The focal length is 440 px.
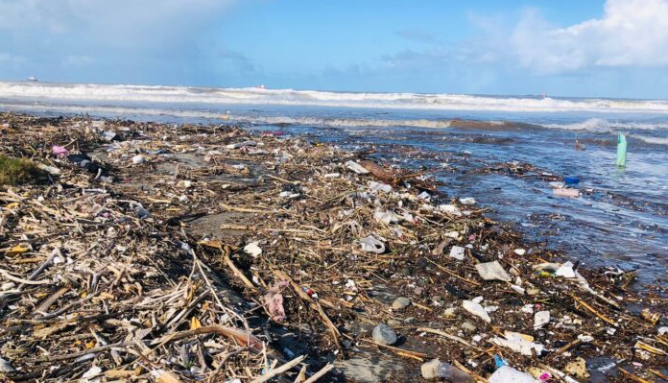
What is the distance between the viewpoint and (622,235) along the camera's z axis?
17.6 ft

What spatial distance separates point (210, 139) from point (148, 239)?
6304mm

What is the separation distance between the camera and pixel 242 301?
313cm

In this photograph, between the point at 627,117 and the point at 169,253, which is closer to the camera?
the point at 169,253

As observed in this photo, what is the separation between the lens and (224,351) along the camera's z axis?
231 cm

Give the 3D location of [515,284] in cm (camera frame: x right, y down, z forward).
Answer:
(163, 84, 392)

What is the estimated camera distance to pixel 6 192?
4166 mm

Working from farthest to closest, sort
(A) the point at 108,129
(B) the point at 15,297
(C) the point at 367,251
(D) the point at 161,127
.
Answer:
(D) the point at 161,127, (A) the point at 108,129, (C) the point at 367,251, (B) the point at 15,297

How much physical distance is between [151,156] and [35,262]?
415 centimetres

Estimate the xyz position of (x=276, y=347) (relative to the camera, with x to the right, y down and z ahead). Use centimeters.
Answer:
(-35, 96, 270)

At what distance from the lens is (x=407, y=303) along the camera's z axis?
3517mm

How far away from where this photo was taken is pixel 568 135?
55.0ft

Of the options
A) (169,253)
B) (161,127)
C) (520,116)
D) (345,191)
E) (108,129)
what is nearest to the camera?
(169,253)

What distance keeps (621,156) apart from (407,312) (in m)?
9.28

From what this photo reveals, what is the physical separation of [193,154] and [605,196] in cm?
711

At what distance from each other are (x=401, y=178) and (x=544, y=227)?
2.11 m

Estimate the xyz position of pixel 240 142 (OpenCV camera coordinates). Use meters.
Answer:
(-2.00, -1.05, 9.45)

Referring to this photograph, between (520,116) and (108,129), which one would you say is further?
(520,116)

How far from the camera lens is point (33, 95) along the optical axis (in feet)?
99.9

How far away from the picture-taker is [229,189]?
5808 mm

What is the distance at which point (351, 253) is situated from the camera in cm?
425

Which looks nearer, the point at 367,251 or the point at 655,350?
the point at 655,350

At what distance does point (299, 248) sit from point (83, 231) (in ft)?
6.04
